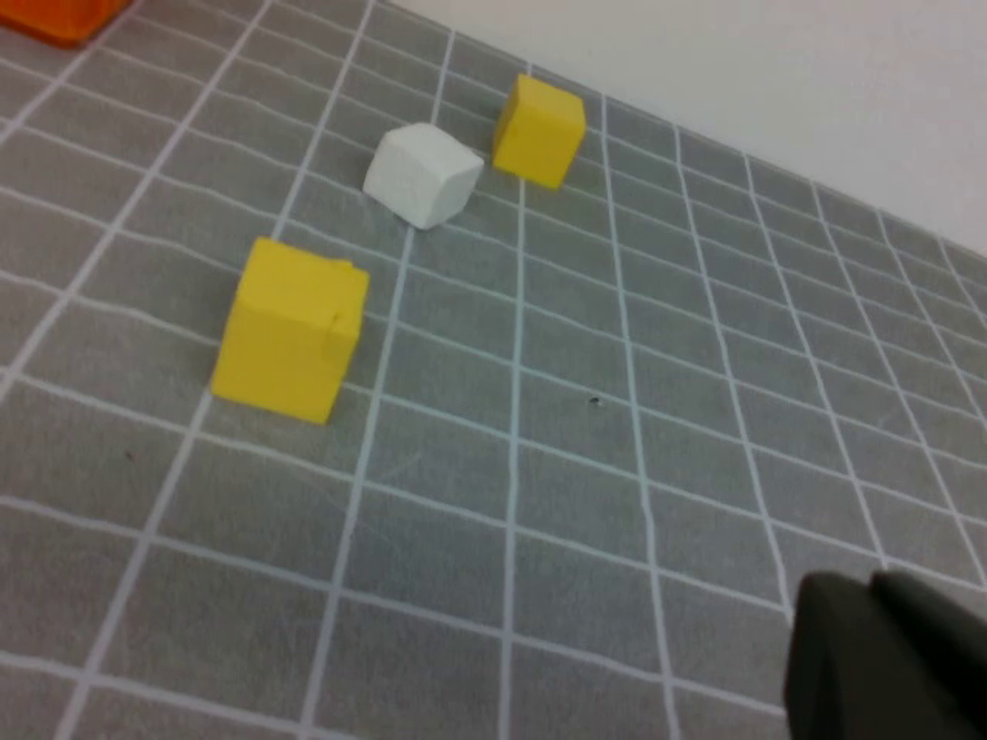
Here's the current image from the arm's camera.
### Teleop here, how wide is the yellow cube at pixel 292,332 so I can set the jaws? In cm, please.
3.4cm

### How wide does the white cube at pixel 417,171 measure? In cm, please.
4.3cm

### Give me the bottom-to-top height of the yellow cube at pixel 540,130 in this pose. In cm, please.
3.3cm

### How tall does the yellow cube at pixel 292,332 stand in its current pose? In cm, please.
3.6cm

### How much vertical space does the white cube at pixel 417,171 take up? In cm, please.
2.8cm

